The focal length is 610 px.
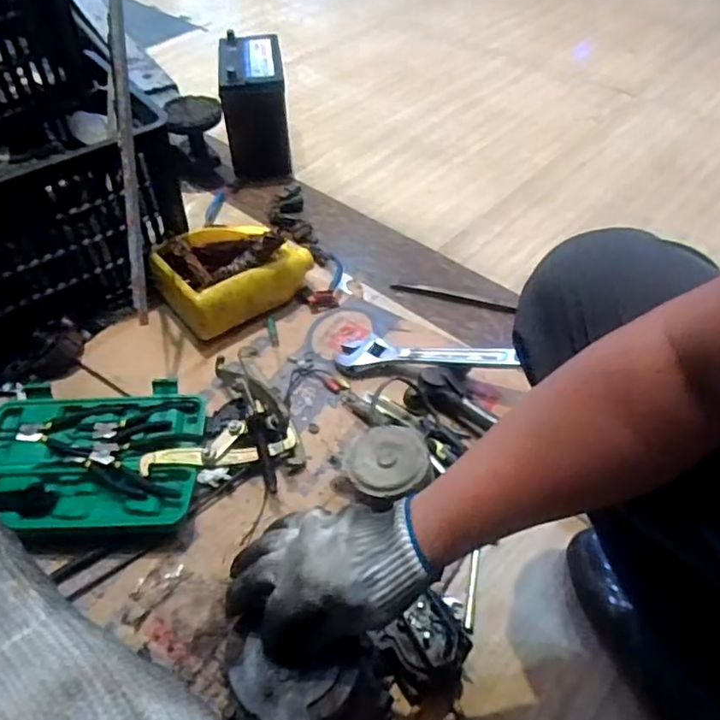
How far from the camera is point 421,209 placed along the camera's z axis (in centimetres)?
123.3

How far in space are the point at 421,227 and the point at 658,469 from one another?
878 mm

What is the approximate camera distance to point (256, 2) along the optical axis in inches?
85.87

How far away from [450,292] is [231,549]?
56.2 cm

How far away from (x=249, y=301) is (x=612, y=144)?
1001mm

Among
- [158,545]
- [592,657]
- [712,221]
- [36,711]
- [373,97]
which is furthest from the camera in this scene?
[373,97]

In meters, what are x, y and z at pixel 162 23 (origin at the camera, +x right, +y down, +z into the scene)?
(-0.568, -0.970, 1.705)

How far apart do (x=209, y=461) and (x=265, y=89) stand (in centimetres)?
73.5

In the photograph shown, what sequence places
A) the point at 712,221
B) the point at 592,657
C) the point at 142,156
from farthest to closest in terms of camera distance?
the point at 712,221 → the point at 142,156 → the point at 592,657

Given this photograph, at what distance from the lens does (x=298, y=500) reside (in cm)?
77.7

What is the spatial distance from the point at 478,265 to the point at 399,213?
0.219 meters

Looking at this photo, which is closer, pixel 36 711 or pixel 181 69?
pixel 36 711

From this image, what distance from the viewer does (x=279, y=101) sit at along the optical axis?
1.152m

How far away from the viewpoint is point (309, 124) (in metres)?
1.465

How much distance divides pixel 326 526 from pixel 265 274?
0.545 meters

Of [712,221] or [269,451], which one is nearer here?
[269,451]

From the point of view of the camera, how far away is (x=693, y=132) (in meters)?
1.486

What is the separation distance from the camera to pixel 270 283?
946mm

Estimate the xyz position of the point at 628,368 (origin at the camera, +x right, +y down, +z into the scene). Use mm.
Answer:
(157, 4, 364)

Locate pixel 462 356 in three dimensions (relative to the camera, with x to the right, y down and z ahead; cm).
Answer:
(14.4, -0.7, 86.5)

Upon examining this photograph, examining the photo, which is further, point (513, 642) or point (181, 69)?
point (181, 69)

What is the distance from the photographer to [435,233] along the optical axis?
116.9 cm

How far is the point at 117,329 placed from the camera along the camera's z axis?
92.3cm
